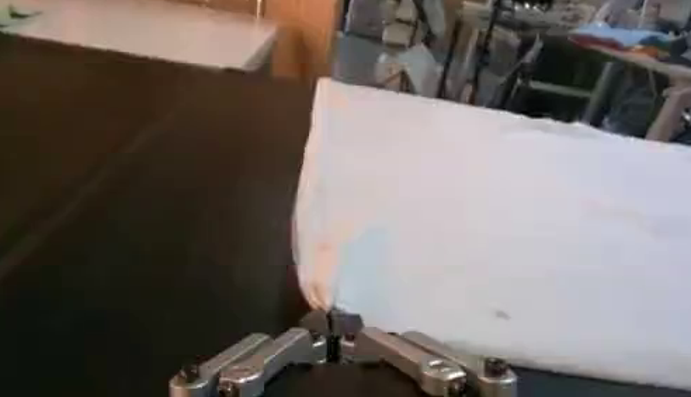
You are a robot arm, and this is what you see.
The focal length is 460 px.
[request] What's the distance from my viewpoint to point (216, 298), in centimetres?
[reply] 23.7 cm
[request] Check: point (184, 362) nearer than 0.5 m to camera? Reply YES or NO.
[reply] YES
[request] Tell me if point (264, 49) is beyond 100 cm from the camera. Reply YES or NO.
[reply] NO
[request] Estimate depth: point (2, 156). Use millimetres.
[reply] 322 mm
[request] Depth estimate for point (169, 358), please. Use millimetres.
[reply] 197 mm
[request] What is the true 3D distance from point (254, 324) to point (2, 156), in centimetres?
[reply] 25.0 cm
